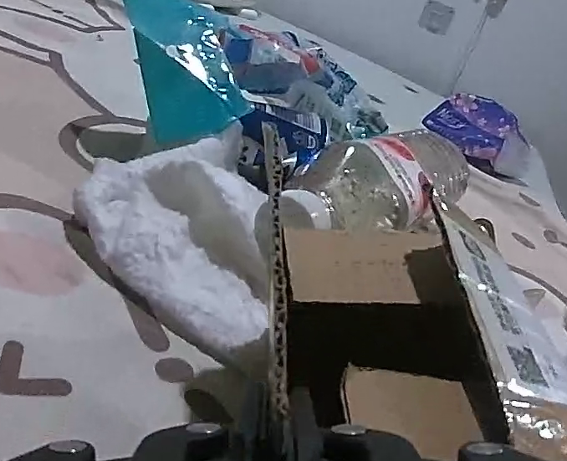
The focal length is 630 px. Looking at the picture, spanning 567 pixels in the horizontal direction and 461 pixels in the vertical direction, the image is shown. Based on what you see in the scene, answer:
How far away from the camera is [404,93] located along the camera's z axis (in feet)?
3.101

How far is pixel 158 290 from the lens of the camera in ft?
0.803

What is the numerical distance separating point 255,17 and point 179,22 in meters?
0.706

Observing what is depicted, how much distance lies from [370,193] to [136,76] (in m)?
0.263

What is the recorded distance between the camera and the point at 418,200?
337mm

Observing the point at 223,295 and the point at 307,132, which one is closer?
the point at 223,295

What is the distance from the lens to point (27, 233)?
0.834 feet

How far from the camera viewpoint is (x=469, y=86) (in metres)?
1.108

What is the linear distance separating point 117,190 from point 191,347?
0.268 ft

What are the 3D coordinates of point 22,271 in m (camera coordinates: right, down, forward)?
(-0.103, 0.016, 0.231)

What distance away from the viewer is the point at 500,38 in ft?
3.484

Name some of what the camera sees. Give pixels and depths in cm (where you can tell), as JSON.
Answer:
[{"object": "brown cardboard box", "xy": [365, 281]}, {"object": "teal wrapper", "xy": [181, 72], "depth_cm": 33.6}, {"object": "clear plastic bottle", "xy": [373, 181]}, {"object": "white fluffy cloth", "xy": [181, 239], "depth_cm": 27.0}]

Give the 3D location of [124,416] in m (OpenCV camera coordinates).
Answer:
(-0.051, 0.059, 0.189)

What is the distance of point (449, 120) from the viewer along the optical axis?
2.423 feet

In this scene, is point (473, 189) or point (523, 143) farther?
point (523, 143)

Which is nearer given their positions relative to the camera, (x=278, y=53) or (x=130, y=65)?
(x=278, y=53)

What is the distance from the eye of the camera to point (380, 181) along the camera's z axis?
32.6cm

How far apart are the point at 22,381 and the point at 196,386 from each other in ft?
0.202
